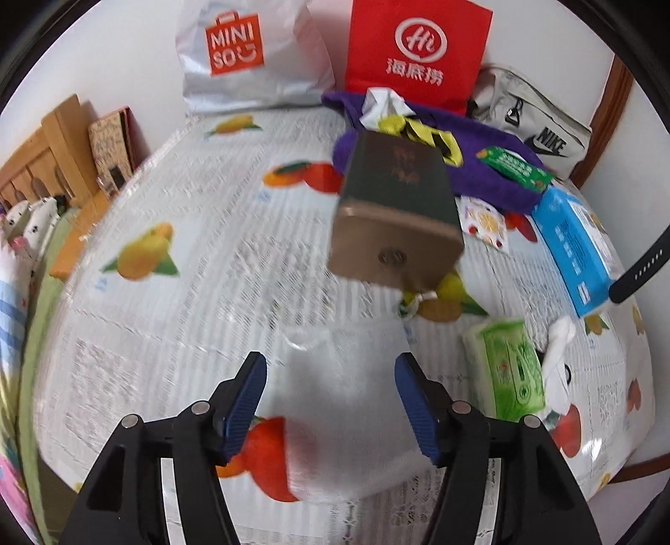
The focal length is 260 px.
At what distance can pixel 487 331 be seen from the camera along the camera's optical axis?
0.15 meters

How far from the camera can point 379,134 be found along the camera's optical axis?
18.7cm

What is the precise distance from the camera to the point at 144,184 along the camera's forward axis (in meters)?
0.23

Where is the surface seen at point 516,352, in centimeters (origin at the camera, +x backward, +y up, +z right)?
(-13.8, -4.1, 12.5)

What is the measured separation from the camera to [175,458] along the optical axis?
4.9cm

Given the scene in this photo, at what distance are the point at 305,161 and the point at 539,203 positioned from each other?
11.84 inches

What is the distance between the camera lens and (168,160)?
25.6cm

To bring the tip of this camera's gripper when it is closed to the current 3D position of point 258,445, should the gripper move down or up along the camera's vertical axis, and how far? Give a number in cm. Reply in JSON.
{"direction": "down", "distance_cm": 5.3}

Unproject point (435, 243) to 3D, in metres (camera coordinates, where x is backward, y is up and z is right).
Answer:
(-0.141, 0.028, 0.062)

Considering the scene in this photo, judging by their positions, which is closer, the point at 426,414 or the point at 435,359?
the point at 426,414

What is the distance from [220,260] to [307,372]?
10.6cm

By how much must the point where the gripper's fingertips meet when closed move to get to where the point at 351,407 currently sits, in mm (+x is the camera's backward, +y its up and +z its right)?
(-10, -34, 13)

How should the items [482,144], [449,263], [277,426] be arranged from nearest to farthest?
[277,426], [449,263], [482,144]

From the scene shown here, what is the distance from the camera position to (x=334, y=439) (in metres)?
0.13

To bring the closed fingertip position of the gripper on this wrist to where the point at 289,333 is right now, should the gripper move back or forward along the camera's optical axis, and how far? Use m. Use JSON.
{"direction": "forward", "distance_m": 0.030}

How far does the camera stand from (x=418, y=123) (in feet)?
0.88

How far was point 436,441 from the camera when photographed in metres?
0.06

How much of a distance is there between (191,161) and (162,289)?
183 mm

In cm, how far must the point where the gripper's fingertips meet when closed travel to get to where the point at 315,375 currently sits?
2.5

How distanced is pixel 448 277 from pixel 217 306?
178mm

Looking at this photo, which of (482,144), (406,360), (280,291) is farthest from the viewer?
(482,144)

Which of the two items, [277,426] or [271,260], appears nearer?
[277,426]

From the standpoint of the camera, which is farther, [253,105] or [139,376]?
[253,105]

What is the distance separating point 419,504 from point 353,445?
6.1cm

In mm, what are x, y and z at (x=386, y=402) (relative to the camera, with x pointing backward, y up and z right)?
(-143, -67, 34)

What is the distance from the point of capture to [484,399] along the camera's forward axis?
0.431 feet

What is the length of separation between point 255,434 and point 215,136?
354 mm
